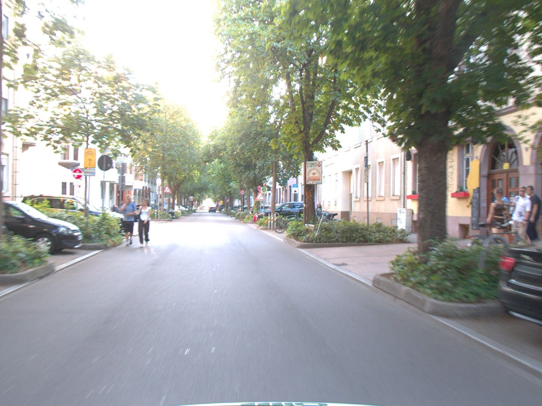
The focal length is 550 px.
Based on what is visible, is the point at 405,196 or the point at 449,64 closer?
the point at 449,64

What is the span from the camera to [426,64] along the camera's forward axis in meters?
9.61

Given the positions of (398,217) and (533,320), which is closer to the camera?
(533,320)

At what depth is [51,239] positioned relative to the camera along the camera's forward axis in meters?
15.2

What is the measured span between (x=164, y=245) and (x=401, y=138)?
41.0 feet

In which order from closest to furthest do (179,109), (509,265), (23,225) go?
(509,265), (23,225), (179,109)

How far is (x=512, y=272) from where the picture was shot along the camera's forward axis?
639cm

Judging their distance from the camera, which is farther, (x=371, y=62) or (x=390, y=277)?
(x=390, y=277)

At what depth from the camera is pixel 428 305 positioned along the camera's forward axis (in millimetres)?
8135

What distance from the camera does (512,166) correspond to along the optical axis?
67.1ft

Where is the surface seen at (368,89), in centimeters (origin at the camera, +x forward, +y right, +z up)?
(1097, 195, 216)

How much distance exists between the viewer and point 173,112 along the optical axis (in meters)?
48.3

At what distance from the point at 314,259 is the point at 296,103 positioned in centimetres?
709

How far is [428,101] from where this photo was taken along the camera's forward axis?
854 centimetres

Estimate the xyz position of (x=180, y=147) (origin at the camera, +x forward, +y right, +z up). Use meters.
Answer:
(49.06, -8.21, 4.78)

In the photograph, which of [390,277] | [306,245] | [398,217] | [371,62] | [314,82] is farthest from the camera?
[398,217]

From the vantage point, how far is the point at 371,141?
110 feet

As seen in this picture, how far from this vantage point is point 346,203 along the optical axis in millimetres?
40970

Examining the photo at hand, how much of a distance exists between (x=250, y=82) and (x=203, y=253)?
571 centimetres

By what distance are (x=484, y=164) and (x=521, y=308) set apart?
49.2 ft

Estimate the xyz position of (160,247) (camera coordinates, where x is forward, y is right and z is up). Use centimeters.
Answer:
(1948, -395, -153)

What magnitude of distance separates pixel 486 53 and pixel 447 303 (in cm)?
358

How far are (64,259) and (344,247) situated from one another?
936 cm
